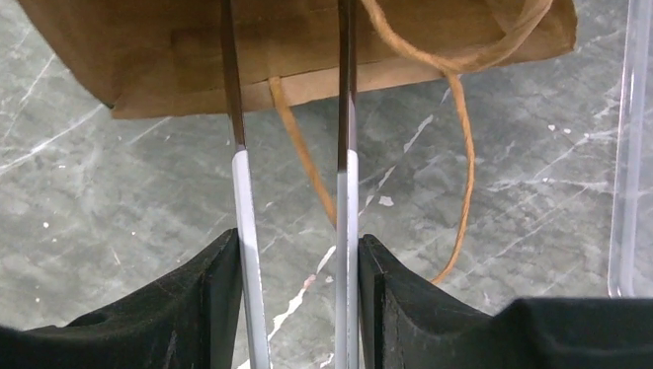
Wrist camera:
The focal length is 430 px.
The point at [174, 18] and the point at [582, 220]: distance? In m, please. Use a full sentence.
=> The point at [174, 18] and the point at [582, 220] sit about 0.27 m from each other.
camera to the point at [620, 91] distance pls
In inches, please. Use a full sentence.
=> In camera coordinates, the point at [620, 91] has a depth of 11 in.
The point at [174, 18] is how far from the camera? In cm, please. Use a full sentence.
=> The camera sees the point at [174, 18] at a depth of 18 cm.
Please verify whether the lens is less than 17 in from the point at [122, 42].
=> Yep.
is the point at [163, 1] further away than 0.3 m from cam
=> Nope.
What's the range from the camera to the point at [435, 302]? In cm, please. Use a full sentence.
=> From where the picture was taken, the point at [435, 302] is about 8 cm away.
